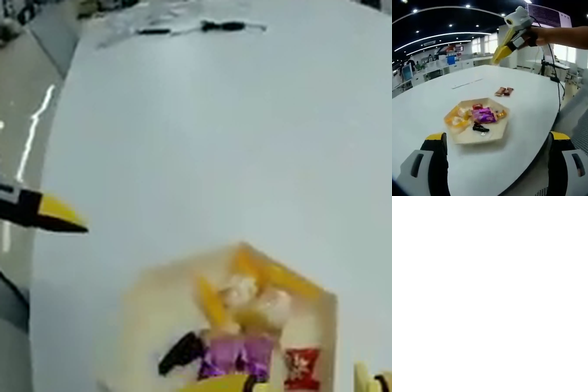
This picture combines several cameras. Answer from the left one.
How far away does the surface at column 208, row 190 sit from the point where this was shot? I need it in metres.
approx. 0.499m
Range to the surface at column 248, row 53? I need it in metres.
approx. 0.901m
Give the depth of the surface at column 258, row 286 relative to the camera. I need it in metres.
approx. 0.347m
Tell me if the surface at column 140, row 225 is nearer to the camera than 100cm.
yep
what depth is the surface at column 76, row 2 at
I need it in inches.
approx. 215.9in
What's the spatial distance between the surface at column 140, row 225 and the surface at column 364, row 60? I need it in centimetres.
approx. 71.9cm
